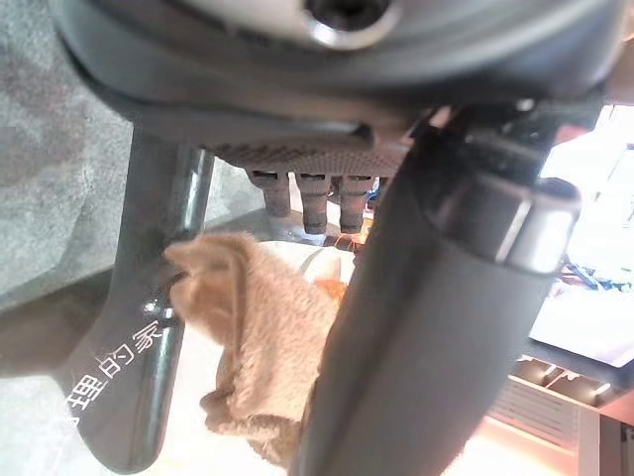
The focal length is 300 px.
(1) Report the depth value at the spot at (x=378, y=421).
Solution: roughly 81 mm
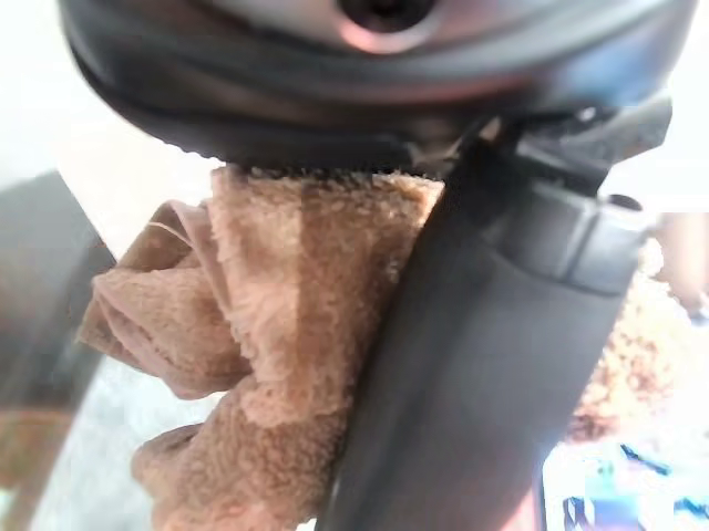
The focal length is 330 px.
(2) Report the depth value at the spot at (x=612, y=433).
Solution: roughly 83 mm
